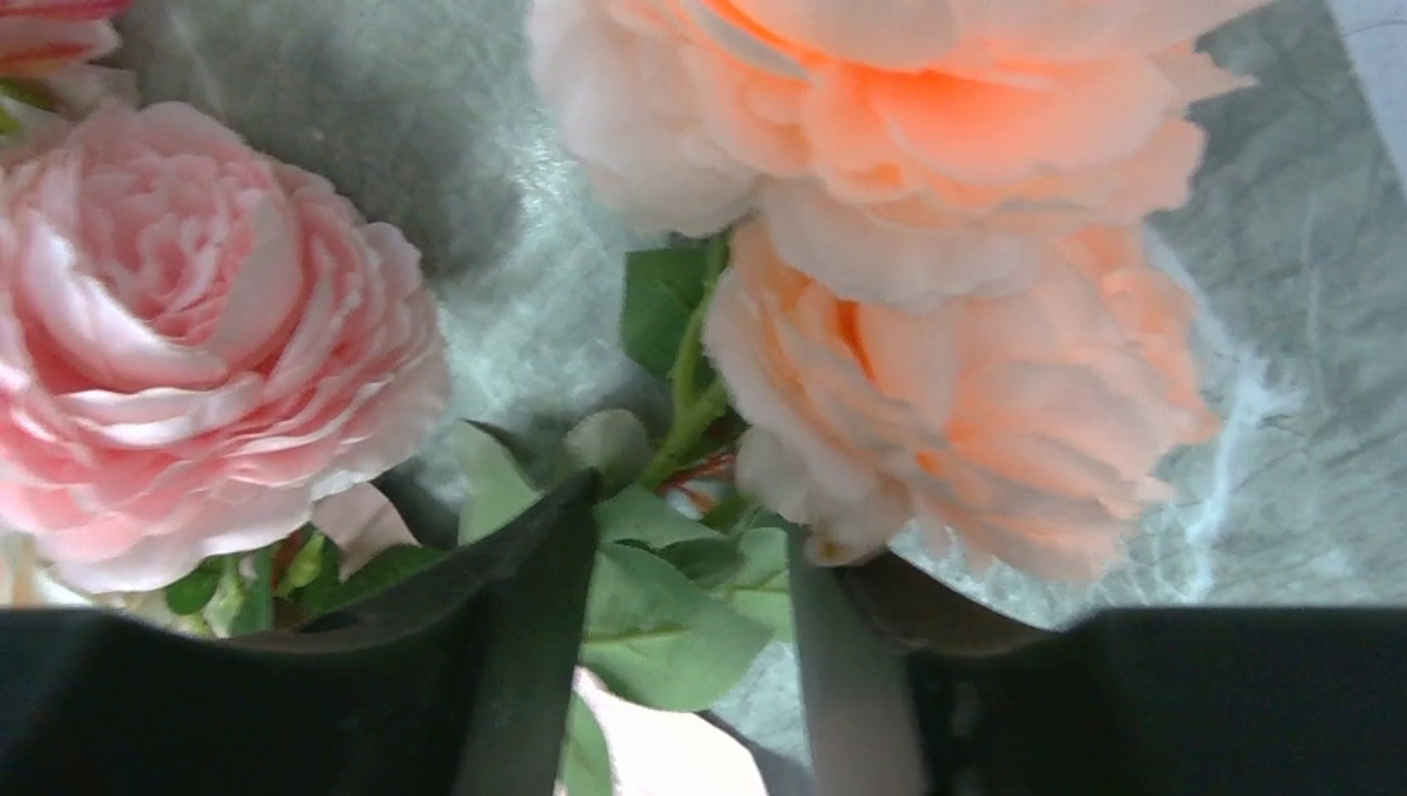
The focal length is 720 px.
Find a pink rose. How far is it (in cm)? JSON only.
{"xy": [183, 332], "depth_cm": 9.6}
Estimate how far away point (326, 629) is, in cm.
6.8
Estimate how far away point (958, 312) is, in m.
0.081
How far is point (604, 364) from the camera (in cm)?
14.9
